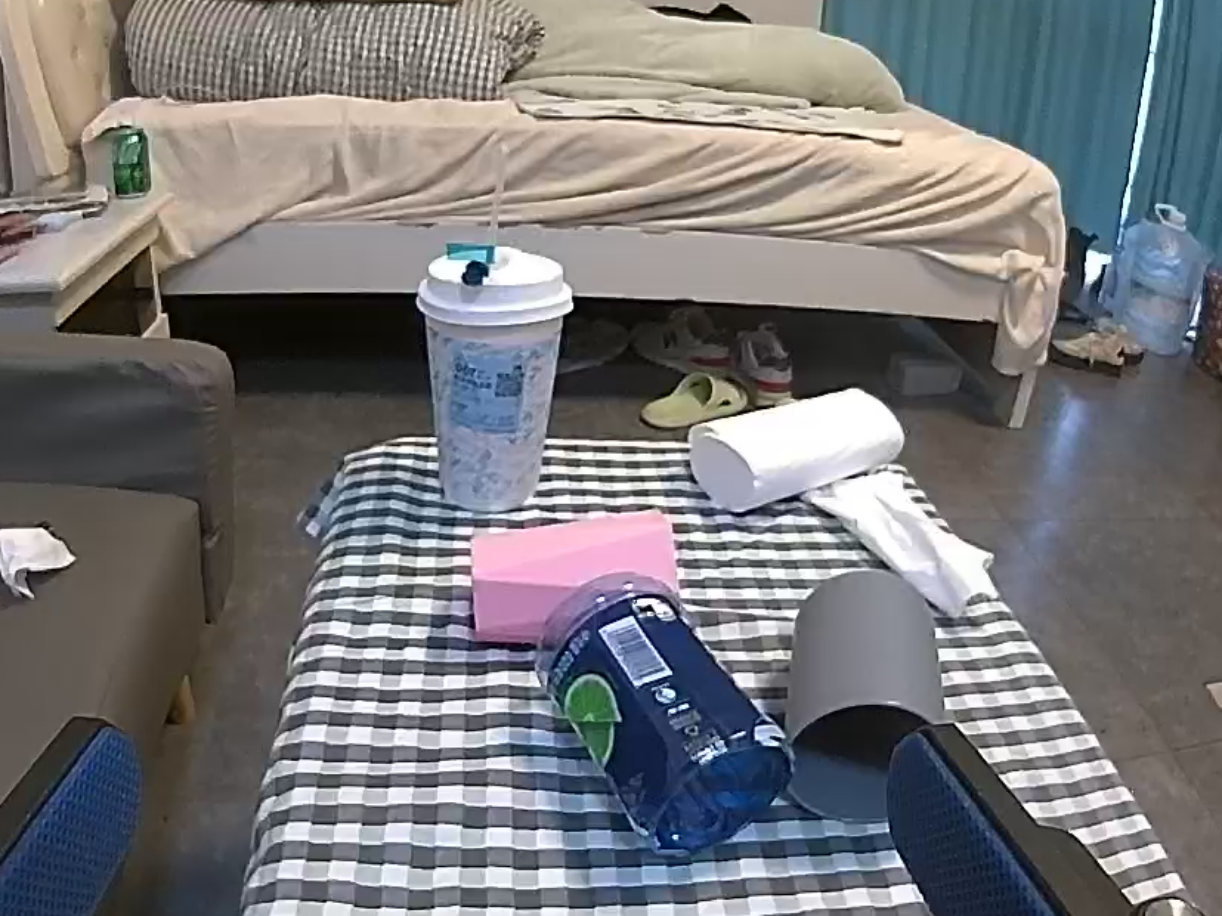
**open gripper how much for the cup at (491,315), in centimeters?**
The cup at (491,315): about 7.1 centimeters.

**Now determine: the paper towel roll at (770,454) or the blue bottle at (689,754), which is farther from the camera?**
The paper towel roll is the more distant one.

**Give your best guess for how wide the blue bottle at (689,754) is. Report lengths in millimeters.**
Maybe 61 millimeters.

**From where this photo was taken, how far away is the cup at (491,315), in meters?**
About 0.485 meters from the camera.

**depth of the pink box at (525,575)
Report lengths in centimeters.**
It's roughly 42.5 centimeters from the lens.

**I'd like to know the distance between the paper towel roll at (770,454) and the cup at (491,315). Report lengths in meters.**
Looks like 0.203 meters.

